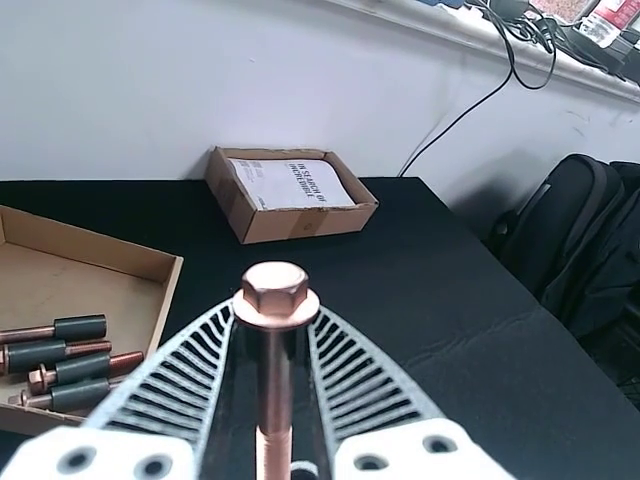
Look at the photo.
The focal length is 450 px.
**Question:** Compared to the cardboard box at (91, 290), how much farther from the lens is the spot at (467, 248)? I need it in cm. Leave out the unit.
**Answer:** 35.5

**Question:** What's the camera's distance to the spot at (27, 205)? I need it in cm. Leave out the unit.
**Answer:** 42.9

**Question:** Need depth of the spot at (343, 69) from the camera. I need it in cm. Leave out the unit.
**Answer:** 57.7

